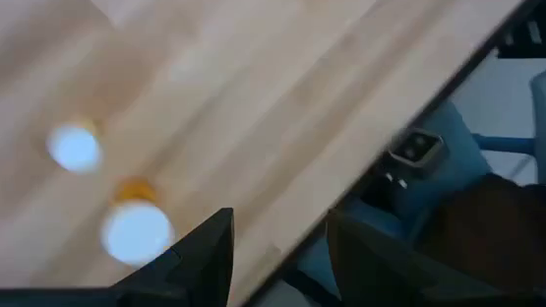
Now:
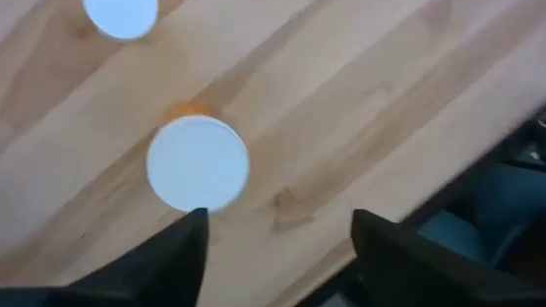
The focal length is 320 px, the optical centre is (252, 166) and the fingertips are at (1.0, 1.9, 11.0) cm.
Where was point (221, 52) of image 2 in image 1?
[150, 142]
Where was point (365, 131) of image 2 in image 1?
[264, 180]
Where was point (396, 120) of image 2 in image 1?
[286, 167]
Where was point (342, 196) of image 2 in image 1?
[258, 223]
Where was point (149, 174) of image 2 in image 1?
[105, 240]
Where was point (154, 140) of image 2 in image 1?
[107, 214]
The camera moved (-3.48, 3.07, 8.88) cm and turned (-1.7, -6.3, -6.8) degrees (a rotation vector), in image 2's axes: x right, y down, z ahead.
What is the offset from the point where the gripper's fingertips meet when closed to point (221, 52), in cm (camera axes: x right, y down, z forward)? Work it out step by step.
Match in image 1: (150, 142)
Lens distortion: small
Corrected for the turn = (150, 142) rotated by (1.7, 6.3, 6.8) degrees = (191, 124)
Shift in y = 124 - 52 = 72 px
Pixels from centre = 124 - 166 = -42 px
Depth = (focal length * move down - pixels from centre * move ahead) / shift = (320 * 3.07 - (-42) * 8.88) / 72 = (982.4 - (-372.96)) / 72 = 1355.36 / 72 = 18.8 cm
Right of the camera = (x - centre x) * depth / focal length = (221 - 252) * 18.8 / 320 = -1.8 cm
Down from the camera = (y - centre y) * depth / focal length = (52 - 166) * 18.8 / 320 = -6.7 cm
Offset = (right, down, depth) - fingertips = (-1.8, -6.7, 18.8) - (1.0, 1.9, 11.0) = (-2.8, -8.6, 7.8) cm
Between the fingers? no
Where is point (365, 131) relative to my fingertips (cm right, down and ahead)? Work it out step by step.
Match in image 1: (264, 180)
Lens distortion: small
Corrected for the turn = (264, 180) rotated by (1.7, 6.3, 6.8) degrees = (298, 174)
Shift in x = 298 - 365 = -67 px
Pixels from centre = 298 - 252 = 46 px
Depth = (focal length * move right - pixels from centre * move ahead) / shift = (320 * (-3.48) - 46 * 8.88) / (-67) = (-1113.6 - 408.48) / (-67) = -1522.08 / (-67) = 22.7 cm
Right of the camera = (x - centre x) * depth / focal length = (365 - 252) * 22.7 / 320 = 8.0 cm
Down from the camera = (y - centre y) * depth / focal length = (131 - 166) * 22.7 / 320 = -2.5 cm
Offset = (right, down, depth) - fingertips = (8.0, -2.5, 22.7) - (1.0, 1.9, 11.0) = (7.0, -4.4, 11.7) cm
Between the fingers? no
